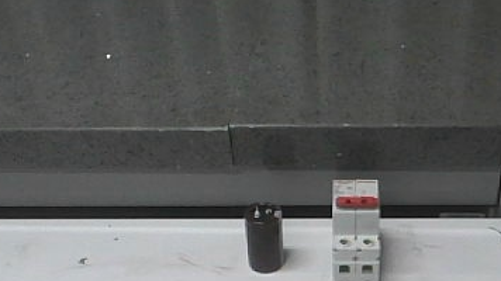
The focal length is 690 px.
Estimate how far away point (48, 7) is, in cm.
84.5
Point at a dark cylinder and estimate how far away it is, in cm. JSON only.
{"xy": [261, 217], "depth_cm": 54.1}
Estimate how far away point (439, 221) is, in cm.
60.6
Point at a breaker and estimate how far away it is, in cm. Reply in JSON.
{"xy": [355, 198], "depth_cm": 51.6}
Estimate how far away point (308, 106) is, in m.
0.59
